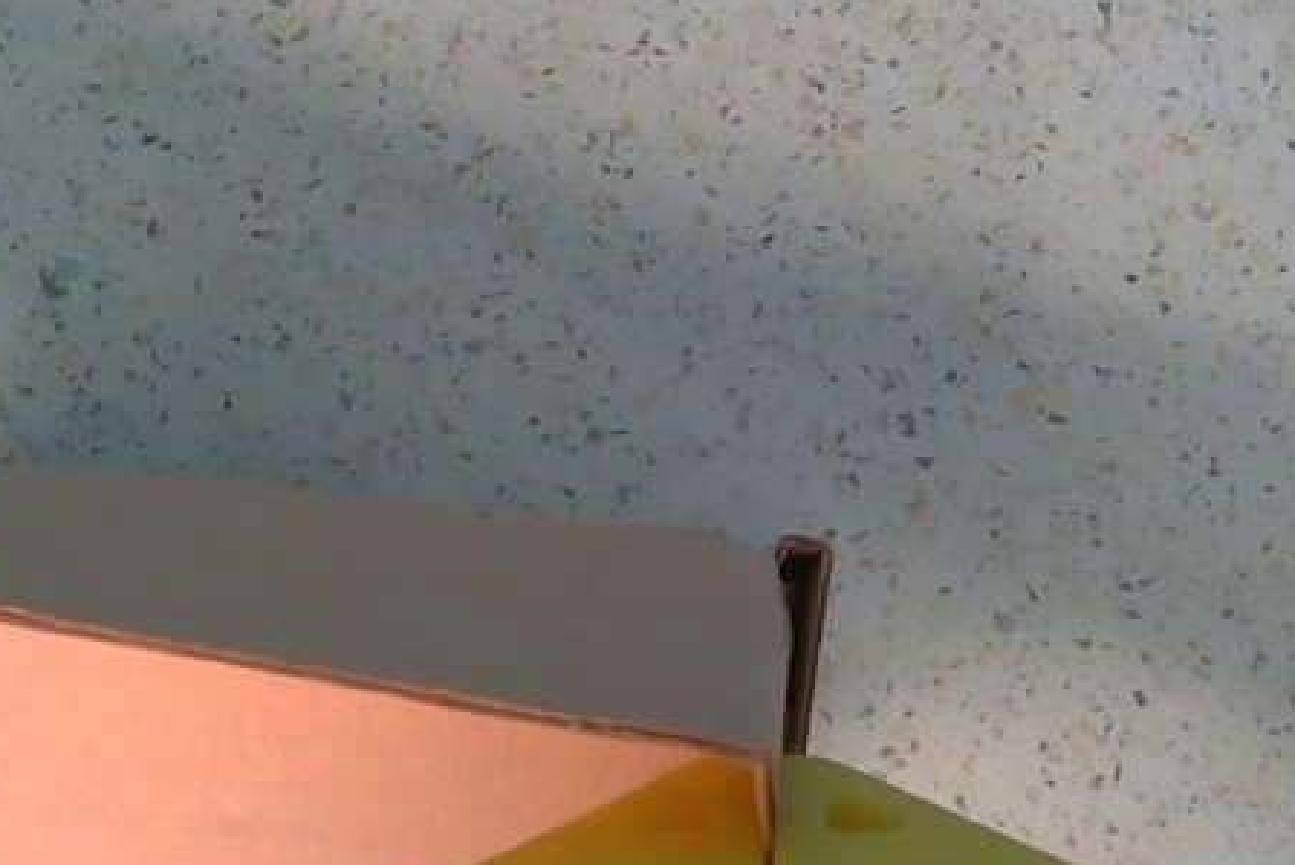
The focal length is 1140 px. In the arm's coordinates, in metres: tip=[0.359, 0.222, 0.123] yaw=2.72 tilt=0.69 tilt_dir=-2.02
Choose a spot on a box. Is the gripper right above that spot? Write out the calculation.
Box: at (166, 713)
Where the gripper would land: (754, 739)
Error right in the image ≈ -0.049 m
Error up in the image ≈ 0.010 m
Image right, in the arm's axes = (cos(yaw), sin(yaw)) = (cos(2.72), sin(2.72)) = (-0.912, 0.409)
Image up, in the arm's axes = (-sin(yaw), cos(yaw)) = (-0.409, -0.912)
Move = error right · image right + error up · image up = -0.049 · (-0.912, 0.409) + 0.010 · (-0.409, -0.912) = (0.041, -0.029) m
Goal = tip + move = (0.359, 0.222) + (0.041, -0.029) = (0.400, 0.193) m
Distance to move = √(0.041² + (-0.029)²) = 0.050 m
Lined up (within 0.02 m)? 0.050 ≥ 0.02, so no
